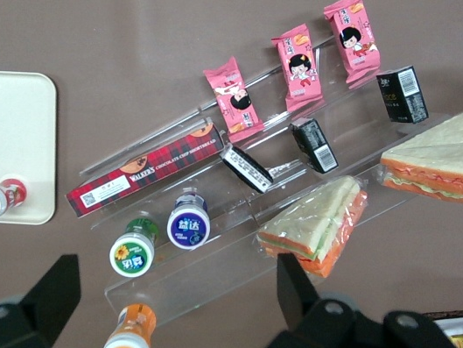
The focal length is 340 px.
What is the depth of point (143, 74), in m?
0.58
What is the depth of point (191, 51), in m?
0.57
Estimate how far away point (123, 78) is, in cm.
58.0
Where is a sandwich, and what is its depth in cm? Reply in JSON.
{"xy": [314, 228], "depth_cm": 35.8}
